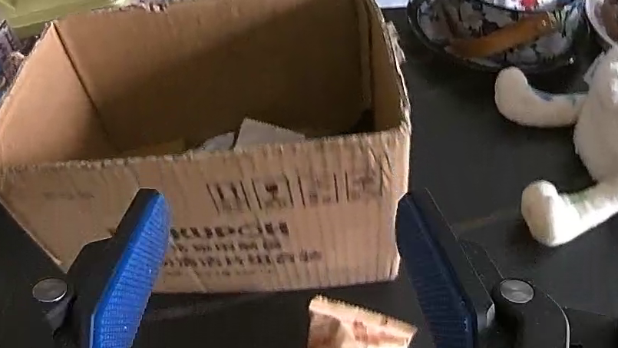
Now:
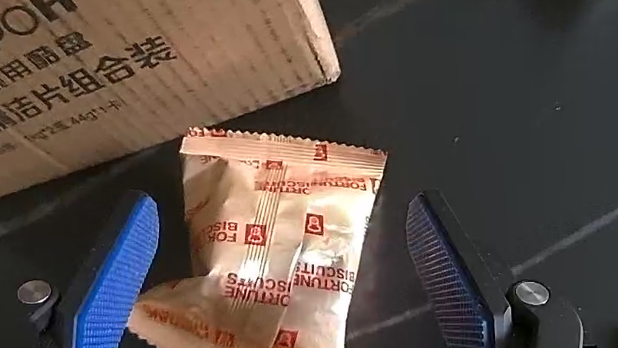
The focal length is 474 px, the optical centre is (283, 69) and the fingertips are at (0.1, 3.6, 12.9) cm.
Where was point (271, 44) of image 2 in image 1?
[373, 263]
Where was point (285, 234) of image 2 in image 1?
out of view
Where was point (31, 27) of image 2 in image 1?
[254, 234]
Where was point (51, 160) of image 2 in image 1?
[199, 284]
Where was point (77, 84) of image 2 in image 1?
[257, 259]
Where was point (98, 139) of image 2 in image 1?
[242, 282]
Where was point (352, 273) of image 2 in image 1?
out of view
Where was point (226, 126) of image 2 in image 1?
[333, 295]
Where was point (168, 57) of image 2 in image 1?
[318, 259]
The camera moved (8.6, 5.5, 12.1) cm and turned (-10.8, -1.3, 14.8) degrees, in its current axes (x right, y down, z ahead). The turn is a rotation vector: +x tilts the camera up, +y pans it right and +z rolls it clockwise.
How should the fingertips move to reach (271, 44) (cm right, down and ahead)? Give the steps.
In image 1: (373, 263)
Lens distortion: too large to triangulate
Estimated depth ≈ 15.9 cm
Right of the camera = (x − centre x) × depth ÷ focal length = (271 − 283) × 15.9 ÷ 474 = -0.4 cm
Down from the camera = (y − centre y) × depth ÷ focal length = (44 − 69) × 15.9 ÷ 474 = -0.8 cm
From the fingertips = (right, down, depth) − fingertips = (-0.4, -0.8, 15.9) − (0.1, 3.6, 12.9) = (-0.5, -4.4, 3.0) cm
Between the fingers? no
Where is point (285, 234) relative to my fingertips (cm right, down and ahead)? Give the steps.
In image 1: out of view, so can't triangulate
Estimated depth ≈ 12.3 cm
Right of the camera ≈ 0.1 cm
Down from the camera ≈ 4.5 cm
From the fingertips = (right, down, depth) − fingertips = (0.1, 4.5, 12.3) − (0.1, 3.6, 12.9) = (0.0, 0.9, -0.6) cm
Between the fingers? yes
